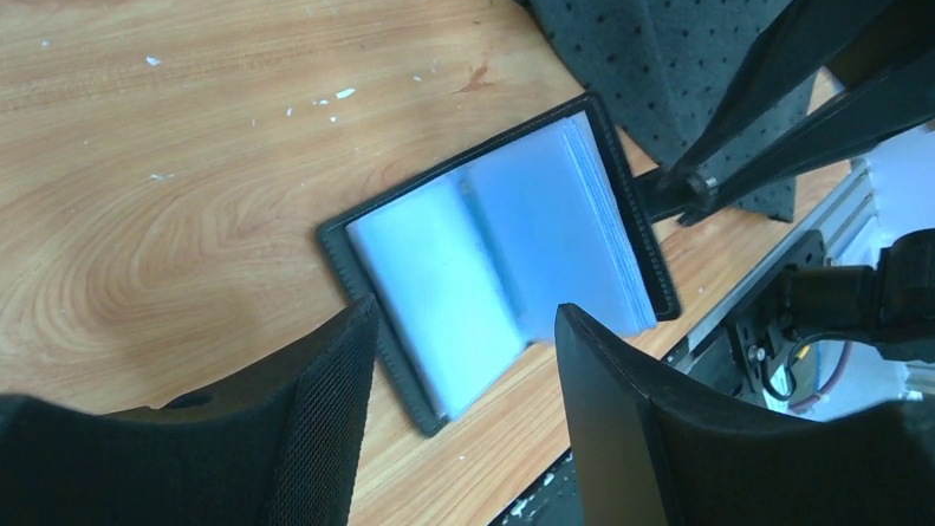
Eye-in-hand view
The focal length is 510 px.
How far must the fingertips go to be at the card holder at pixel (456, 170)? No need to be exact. 4 inches
